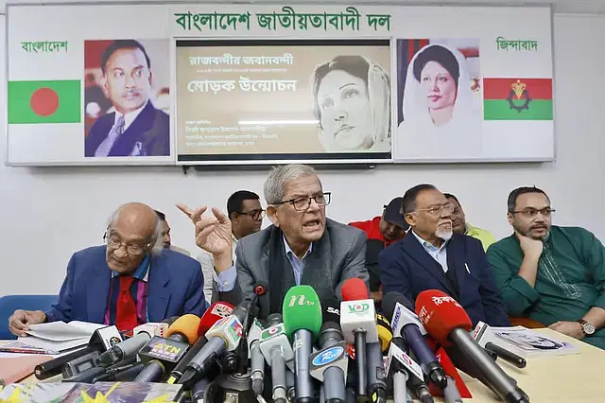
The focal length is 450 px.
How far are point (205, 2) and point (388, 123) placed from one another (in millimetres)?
1663

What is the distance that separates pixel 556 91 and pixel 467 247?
213 centimetres

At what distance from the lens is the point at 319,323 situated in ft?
3.38

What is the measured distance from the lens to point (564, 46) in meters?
3.67

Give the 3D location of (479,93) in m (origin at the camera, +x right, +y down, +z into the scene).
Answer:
(1.37, -0.84, 3.48)

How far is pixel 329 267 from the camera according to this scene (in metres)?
1.86

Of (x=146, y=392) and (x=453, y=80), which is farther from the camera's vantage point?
(x=453, y=80)

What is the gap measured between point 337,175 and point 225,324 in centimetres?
259

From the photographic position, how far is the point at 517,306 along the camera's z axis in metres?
2.62

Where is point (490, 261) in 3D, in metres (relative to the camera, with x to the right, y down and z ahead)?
(1.17, 0.37, 2.80)

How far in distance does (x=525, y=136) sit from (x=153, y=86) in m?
2.88

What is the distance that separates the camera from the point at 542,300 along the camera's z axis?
274cm

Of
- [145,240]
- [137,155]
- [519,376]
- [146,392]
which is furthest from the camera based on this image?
[137,155]

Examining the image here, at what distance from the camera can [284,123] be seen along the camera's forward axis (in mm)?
3447

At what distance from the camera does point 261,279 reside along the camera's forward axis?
72.7 inches

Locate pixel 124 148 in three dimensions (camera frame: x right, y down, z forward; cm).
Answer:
(-133, -39, 336)

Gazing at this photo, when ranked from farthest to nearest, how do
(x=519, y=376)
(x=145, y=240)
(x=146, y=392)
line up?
(x=145, y=240), (x=519, y=376), (x=146, y=392)

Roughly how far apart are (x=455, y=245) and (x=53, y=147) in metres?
2.90

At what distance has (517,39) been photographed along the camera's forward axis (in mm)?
3510

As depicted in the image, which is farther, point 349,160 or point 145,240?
point 349,160

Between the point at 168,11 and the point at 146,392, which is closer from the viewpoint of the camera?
the point at 146,392

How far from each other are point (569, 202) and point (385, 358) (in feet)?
10.9

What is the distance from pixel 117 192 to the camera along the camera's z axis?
11.4 feet
